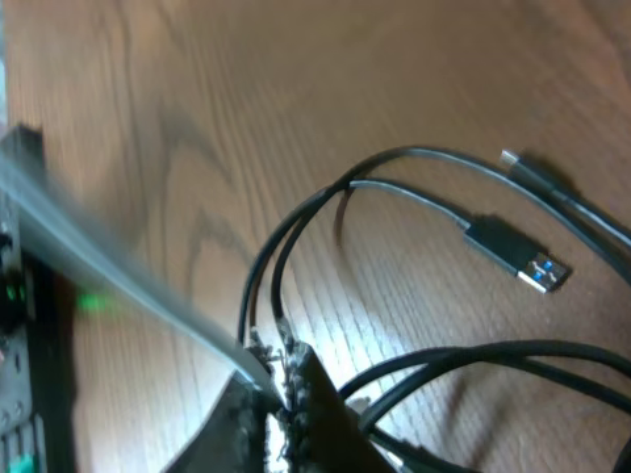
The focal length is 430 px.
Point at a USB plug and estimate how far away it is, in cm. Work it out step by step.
Pixel: (490, 235)
Opposite edges: (505, 269), (528, 236)
Apparent size = sqrt((528 - 505)^2 + (269 - 236)^2) = 40 px
Real size ≈ 1.7 cm
Distance from the camera = focal length * real size / apparent size = 430 * 1.7 / 40 = 18.3 cm
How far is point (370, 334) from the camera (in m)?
0.211
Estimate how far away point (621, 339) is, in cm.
15.7
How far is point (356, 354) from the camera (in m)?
0.212
